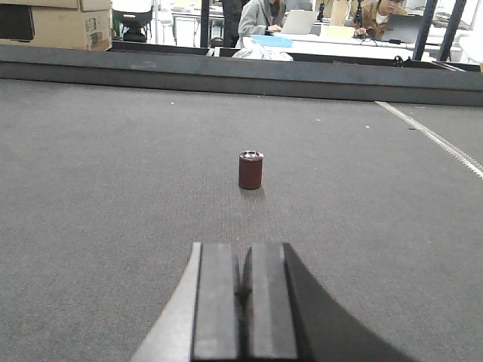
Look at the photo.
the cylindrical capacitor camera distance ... 0.46 m.
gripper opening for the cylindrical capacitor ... 0.03 m.
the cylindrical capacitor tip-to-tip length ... 0.05 m.
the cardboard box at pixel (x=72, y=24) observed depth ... 0.87 m.
